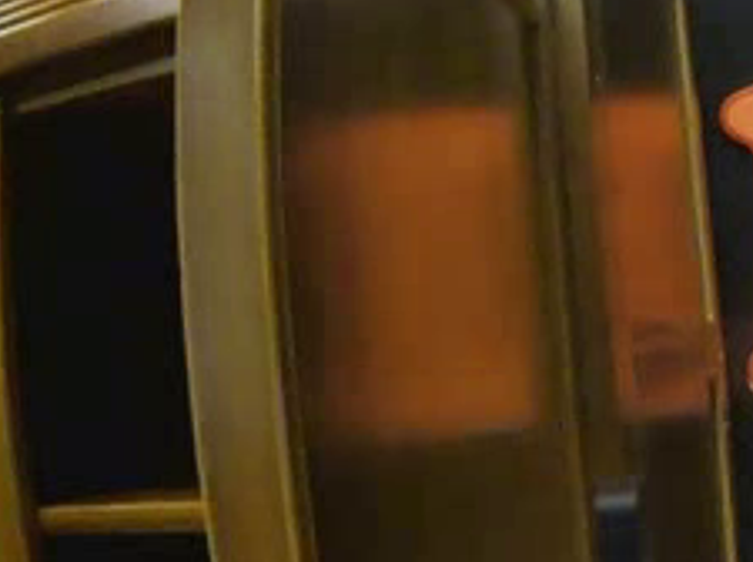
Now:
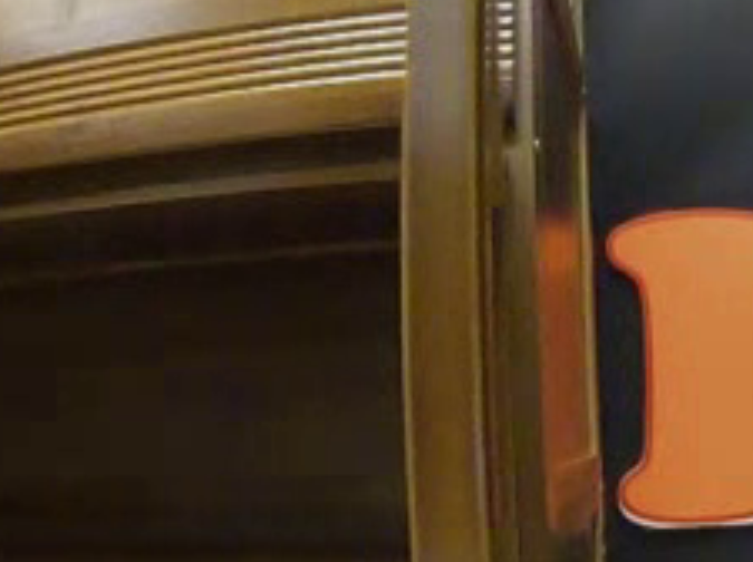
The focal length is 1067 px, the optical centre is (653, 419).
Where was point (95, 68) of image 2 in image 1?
out of view
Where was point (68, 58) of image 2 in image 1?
out of view
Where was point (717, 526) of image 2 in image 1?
out of view
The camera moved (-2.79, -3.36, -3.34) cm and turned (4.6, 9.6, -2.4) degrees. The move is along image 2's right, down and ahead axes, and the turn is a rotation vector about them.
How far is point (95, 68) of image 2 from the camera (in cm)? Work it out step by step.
Match in image 1: out of view, so can't triangulate
Depth ≈ 32.0 cm
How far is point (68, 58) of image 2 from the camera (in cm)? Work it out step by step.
Match in image 1: out of view, so can't triangulate
Depth ≈ 32.1 cm
